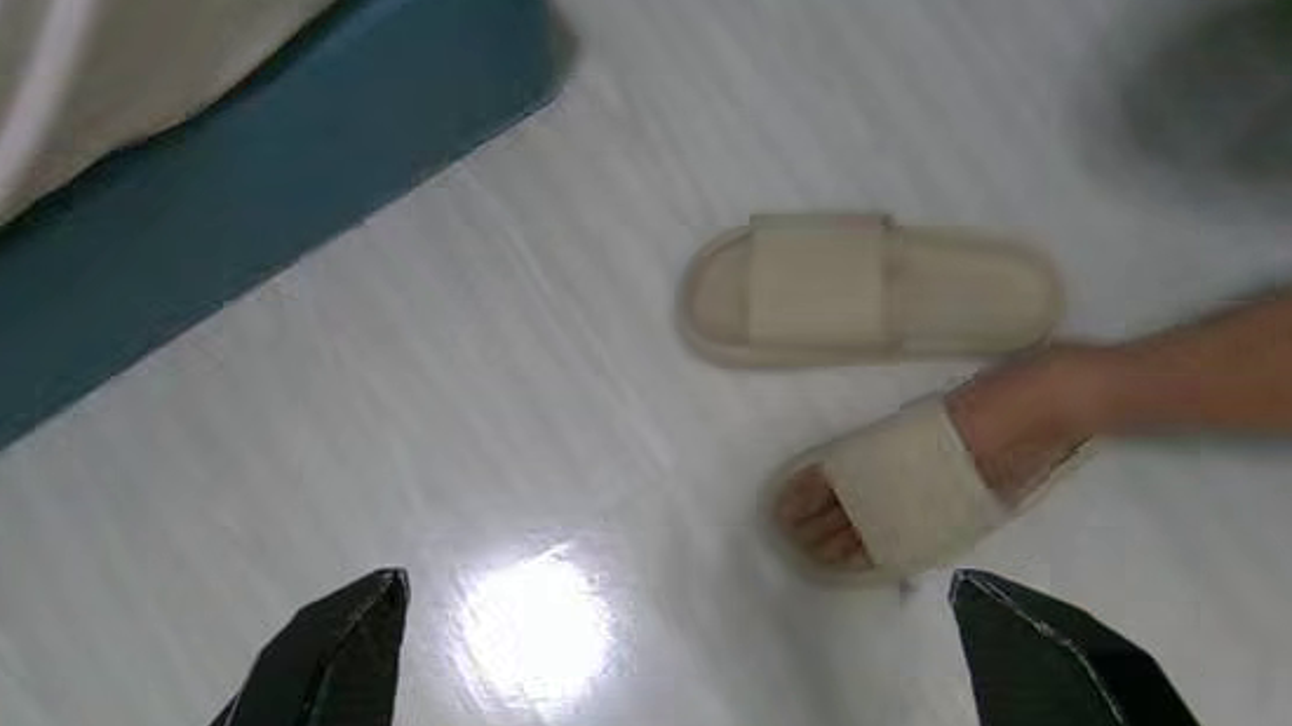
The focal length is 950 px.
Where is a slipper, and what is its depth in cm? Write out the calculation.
Location: (790, 290)
Opposite edges: (682, 290), (1060, 290)
Span in pixels = 1060 - 682 = 378 px
Real span ≈ 25.0 cm
Depth = focal length · real span / span in pixels = 950 · 25.0 / 378 = 62.8 cm
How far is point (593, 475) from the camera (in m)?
0.648
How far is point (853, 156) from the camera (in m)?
0.660
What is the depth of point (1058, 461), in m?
0.563
